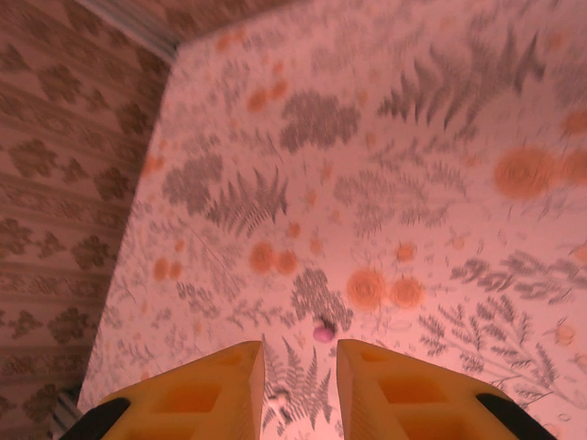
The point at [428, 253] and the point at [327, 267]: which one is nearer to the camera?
The point at [428, 253], it seems.

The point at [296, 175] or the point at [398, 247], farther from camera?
The point at [296, 175] is deeper.

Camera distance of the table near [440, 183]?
Looks like 33.8 centimeters.

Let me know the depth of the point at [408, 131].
The point at [408, 131] sits about 37.1 centimeters away.

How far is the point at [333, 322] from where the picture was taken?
Depth: 37.0 centimeters.

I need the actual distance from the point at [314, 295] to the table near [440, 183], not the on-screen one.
About 17.4 centimeters apart.

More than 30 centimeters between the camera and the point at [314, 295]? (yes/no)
Yes

